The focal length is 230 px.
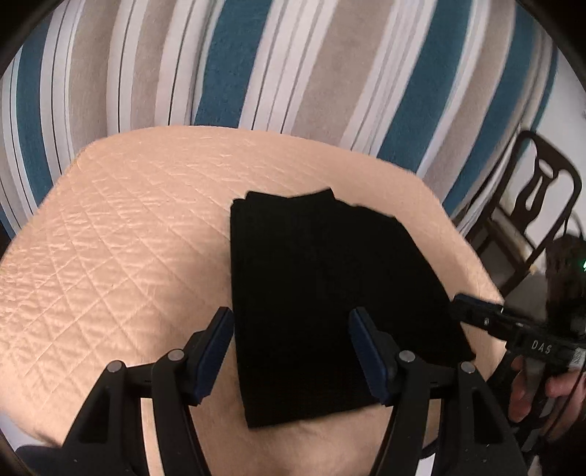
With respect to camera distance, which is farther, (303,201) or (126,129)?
(126,129)

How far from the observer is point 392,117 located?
1.756 ft

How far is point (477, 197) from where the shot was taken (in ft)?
2.298

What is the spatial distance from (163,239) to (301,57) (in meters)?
0.520

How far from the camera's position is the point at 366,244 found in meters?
0.223

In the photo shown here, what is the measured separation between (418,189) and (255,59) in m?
0.494

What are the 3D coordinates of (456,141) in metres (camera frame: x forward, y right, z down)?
(0.520, 0.544, -0.353)

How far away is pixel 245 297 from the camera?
0.153 meters

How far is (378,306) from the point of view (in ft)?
0.575

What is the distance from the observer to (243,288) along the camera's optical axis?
0.518 feet

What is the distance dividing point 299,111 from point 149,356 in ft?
1.958

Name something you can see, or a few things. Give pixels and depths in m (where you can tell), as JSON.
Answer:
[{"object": "dark wooden chair", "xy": [527, 220]}, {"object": "black pants", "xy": [322, 293], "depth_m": 0.169}, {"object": "peach quilted cushion", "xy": [121, 249], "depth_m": 0.160}]

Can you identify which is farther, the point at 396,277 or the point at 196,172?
the point at 196,172

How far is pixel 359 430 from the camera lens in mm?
110

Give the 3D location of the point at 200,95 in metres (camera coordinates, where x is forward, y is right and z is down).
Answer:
(0.410, -0.213, -0.364)

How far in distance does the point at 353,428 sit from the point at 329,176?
0.328 metres

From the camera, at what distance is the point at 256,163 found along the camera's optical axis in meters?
0.314

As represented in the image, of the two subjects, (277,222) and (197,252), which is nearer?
(197,252)
